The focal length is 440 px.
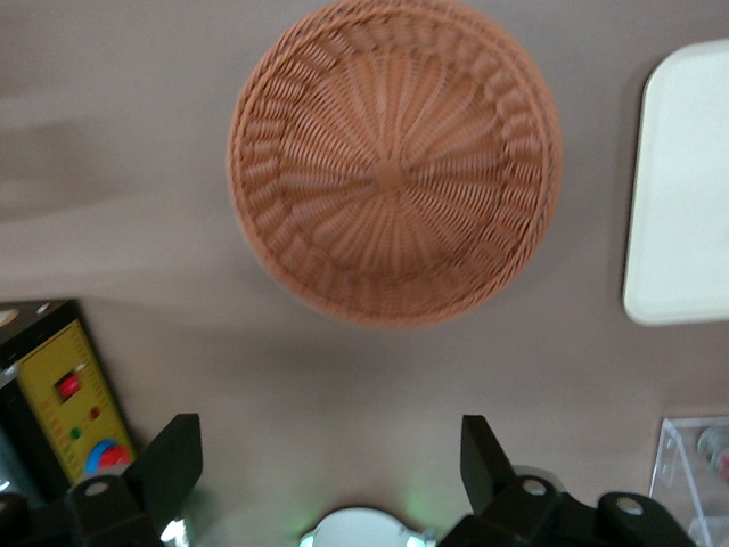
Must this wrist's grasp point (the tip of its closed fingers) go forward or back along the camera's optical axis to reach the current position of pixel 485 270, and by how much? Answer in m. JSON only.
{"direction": "forward", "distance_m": 0.269}

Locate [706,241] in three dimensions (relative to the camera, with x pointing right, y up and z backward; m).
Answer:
(0.339, 0.038, -0.438)

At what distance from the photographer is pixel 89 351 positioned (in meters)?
0.54

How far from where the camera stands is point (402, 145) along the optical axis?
0.42 meters

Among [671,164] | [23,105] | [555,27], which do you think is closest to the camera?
[555,27]

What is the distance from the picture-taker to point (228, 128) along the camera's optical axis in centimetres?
43.6

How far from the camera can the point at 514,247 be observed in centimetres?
41.2

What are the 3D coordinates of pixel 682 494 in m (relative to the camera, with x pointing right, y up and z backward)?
(0.414, -0.282, -0.578)

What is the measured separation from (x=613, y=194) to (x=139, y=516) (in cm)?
46.3

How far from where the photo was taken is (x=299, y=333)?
528 mm

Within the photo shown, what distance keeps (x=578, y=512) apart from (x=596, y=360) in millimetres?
460

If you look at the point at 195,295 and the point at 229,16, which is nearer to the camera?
the point at 229,16

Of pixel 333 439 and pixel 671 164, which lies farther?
pixel 333 439

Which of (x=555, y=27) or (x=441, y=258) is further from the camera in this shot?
(x=441, y=258)

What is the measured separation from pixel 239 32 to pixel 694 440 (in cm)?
67.9

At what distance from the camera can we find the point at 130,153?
0.46 meters

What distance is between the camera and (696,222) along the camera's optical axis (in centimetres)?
43.2

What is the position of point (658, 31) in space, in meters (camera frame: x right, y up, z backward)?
(0.246, 0.210, -0.372)

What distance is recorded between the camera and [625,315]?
0.48 metres

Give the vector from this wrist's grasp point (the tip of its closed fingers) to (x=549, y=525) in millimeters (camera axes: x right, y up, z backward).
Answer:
(51, 0, 71)

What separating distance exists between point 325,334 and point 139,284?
227 mm

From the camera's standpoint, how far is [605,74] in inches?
15.27

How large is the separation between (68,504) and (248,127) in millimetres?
342

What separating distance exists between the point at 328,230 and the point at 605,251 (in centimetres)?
28.6

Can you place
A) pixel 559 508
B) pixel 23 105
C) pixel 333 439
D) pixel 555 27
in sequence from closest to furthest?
pixel 559 508 → pixel 555 27 → pixel 23 105 → pixel 333 439

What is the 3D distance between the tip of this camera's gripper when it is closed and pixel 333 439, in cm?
46.0

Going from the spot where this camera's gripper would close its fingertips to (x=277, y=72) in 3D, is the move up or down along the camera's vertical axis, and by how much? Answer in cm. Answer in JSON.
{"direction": "up", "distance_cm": 22.4}
